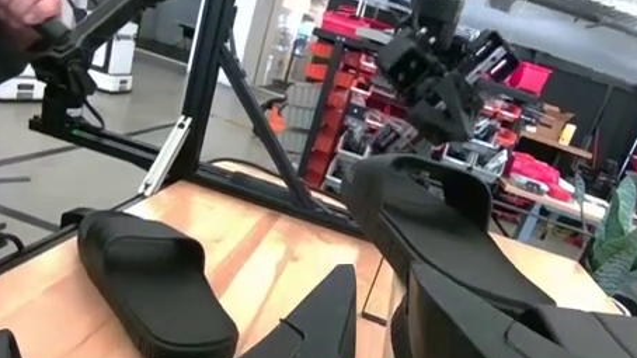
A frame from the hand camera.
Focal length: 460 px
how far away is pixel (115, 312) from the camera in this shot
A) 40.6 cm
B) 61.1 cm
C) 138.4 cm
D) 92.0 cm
A
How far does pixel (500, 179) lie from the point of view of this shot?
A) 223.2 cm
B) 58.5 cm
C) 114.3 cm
A
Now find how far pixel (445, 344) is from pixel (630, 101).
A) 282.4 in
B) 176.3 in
B
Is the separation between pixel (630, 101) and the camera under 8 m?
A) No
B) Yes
B
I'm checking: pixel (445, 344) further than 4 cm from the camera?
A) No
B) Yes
B
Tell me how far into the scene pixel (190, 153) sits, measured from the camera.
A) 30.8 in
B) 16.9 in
A
